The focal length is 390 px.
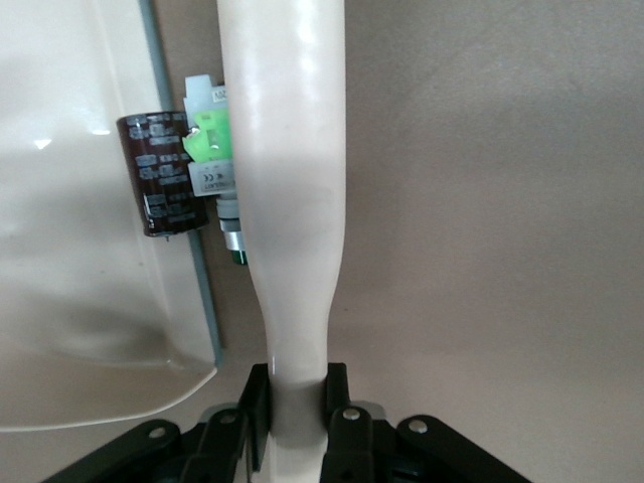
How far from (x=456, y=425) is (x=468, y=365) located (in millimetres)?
40

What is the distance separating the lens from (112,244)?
20.5cm

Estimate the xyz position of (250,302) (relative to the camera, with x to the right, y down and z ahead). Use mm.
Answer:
(-40, 32, 212)

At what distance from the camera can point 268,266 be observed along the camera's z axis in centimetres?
13.6

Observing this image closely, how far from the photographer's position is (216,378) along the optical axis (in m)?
0.228

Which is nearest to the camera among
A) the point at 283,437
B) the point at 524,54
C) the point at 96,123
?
the point at 283,437

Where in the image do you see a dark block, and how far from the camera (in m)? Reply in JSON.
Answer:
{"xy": [162, 185], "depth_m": 0.170}

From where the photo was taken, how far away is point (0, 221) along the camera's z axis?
205mm

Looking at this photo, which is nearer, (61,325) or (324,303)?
(324,303)

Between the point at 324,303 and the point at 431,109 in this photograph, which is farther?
the point at 431,109

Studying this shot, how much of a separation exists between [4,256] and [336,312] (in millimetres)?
184

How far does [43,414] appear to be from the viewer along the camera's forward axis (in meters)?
0.190

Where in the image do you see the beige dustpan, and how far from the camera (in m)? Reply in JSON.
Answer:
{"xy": [70, 253], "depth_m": 0.208}

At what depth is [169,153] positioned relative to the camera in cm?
16.6

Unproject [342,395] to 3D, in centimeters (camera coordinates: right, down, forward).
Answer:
(0.6, 5.2, 13.1)

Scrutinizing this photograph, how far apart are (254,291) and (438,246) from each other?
0.324 ft

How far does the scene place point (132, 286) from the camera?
0.692 ft

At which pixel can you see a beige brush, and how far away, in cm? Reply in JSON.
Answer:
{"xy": [287, 201], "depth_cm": 13.0}

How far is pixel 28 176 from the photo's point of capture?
19.7 centimetres
